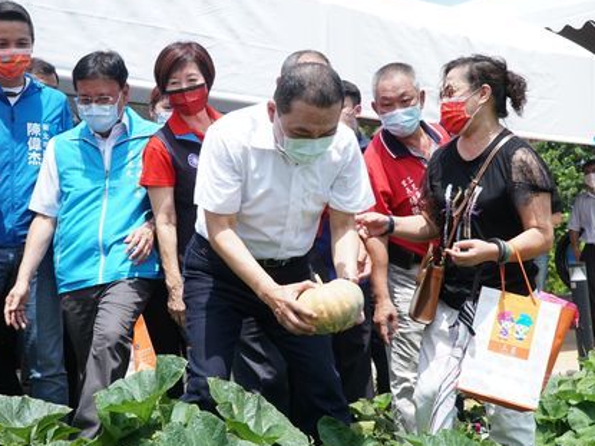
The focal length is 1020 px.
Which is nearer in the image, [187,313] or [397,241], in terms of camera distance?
[187,313]

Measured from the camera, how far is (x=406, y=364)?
4.38 meters

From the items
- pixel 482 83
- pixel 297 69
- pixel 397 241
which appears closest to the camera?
pixel 297 69

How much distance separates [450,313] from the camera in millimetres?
3648

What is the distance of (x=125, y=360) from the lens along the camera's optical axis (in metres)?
3.77

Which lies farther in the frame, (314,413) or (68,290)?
(68,290)

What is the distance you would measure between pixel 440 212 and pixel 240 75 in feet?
7.53

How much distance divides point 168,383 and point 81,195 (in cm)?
179

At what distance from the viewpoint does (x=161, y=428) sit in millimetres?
2489

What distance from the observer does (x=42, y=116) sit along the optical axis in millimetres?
4410

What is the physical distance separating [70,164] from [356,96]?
5.69 ft

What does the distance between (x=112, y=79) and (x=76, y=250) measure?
70 centimetres

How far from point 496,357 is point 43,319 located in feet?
6.47

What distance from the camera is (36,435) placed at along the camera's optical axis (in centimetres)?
257

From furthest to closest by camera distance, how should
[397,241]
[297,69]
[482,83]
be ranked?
[397,241] → [482,83] → [297,69]

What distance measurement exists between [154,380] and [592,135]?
20.5ft

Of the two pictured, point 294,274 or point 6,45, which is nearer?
point 294,274

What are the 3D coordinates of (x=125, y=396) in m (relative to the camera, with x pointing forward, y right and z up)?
(2.40, -0.41, -0.41)

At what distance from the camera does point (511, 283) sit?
11.7 feet

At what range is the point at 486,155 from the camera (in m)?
3.56

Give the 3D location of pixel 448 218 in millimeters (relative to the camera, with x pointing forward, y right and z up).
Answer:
(3614, 532, 15)

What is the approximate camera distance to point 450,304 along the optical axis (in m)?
3.65

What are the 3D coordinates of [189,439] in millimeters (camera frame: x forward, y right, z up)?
(1984, -210, -422)
